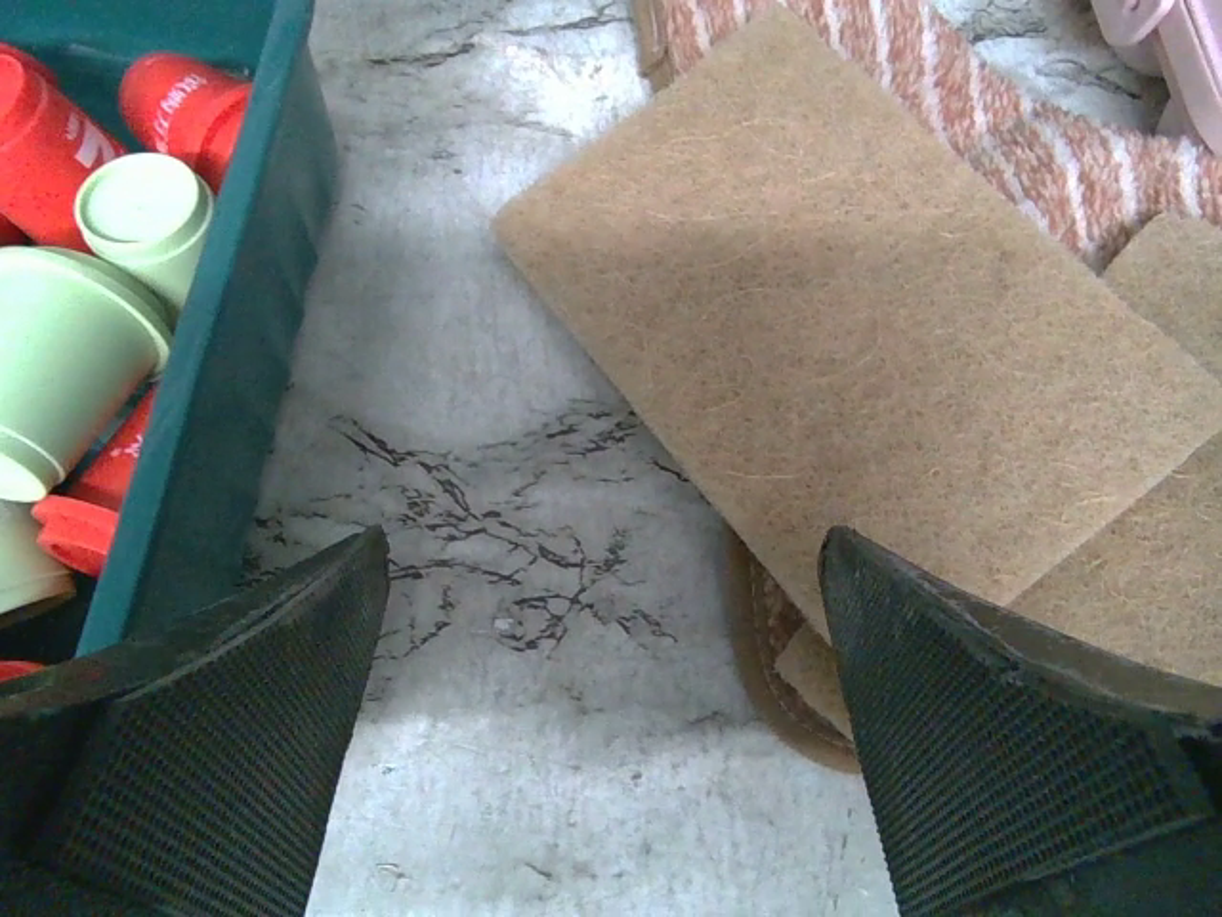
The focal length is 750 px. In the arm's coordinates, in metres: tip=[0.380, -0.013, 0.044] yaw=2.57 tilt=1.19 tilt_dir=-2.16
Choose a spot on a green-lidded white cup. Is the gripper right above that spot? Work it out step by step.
Green-lidded white cup: at (142, 209)
Spot straight below the gripper: (584, 580)
Error right in the picture ≈ -0.090 m
Error up in the picture ≈ 0.064 m
Picture right, in the arm's axes = (cos(yaw), sin(yaw)) = (cos(2.57), sin(2.57)) = (-0.841, 0.541)
Picture up, in the arm's axes = (-sin(yaw), cos(yaw)) = (-0.541, -0.841)
Move = error right × picture right + error up × picture up = -0.090 × (-0.841, 0.541) + 0.064 × (-0.541, -0.841) = (0.041, -0.103) m
Target = tip + move = (0.380, -0.013) + (0.041, -0.103) = (0.421, -0.116) m
Length of the move = √(0.041² + (-0.103)²) = 0.111 m
Lined up (within 0.02 m)? 0.111 ≥ 0.02, so no
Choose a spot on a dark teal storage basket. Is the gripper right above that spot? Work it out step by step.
Dark teal storage basket: at (176, 554)
Spot straight below the gripper: (584, 580)
Error right in the picture ≈ -0.067 m
Error up in the picture ≈ -0.007 m, after correcting for the viewing angle (in raw pixels, the point is above the landing spot)
Picture right, in the arm's axes = (cos(yaw), sin(yaw)) = (cos(2.57), sin(2.57)) = (-0.841, 0.541)
Picture up, in the arm's axes = (-sin(yaw), cos(yaw)) = (-0.541, -0.841)
Move = error right × picture right + error up × picture up = -0.067 × (-0.841, 0.541) + (-0.007) × (-0.541, -0.841) = (0.060, -0.030) m
Target = tip + move = (0.380, -0.013) + (0.060, -0.030) = (0.440, -0.043) m
Length of the move = √(0.060² + (-0.030)²) = 0.067 m
Lined up (within 0.02 m)? 0.067 ≥ 0.02, so no
